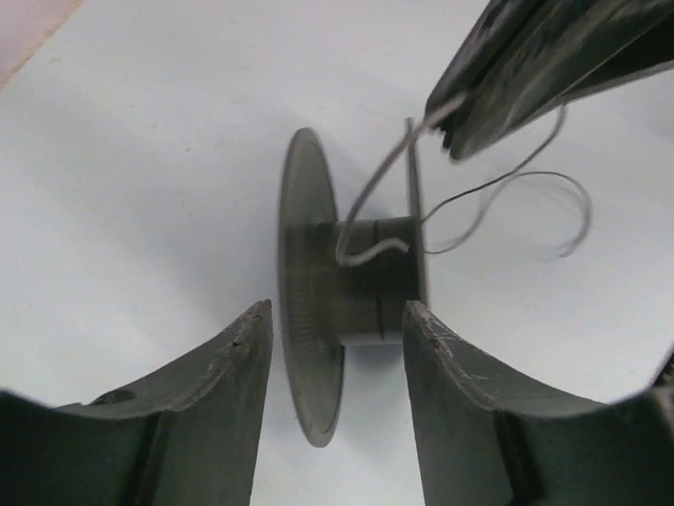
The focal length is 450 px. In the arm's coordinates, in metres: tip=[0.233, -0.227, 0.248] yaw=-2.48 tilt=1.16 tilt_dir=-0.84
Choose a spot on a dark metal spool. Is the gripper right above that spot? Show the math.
Dark metal spool: pixel (343, 303)
Spot straight below the gripper: (373, 344)
Gap right in the image ≈ -0.015 m
Gap up in the image ≈ 0.022 m
Image right, in the arm's axes = (cos(yaw), sin(yaw)) = (cos(-2.48), sin(-2.48)) = (-0.789, -0.614)
Image up, in the arm's axes = (-sin(yaw), cos(yaw)) = (0.614, -0.789)
Move = gap right × image right + gap up × image up = -0.015 × (-0.789, -0.614) + 0.022 × (0.614, -0.789) = (0.025, -0.008) m
Target = tip + move = (0.233, -0.227) + (0.025, -0.008) = (0.258, -0.235) m
Length of the move = √(0.025² + (-0.008)²) = 0.026 m
Lined up (within 0.02 m)? 0.026 ≥ 0.02, so no
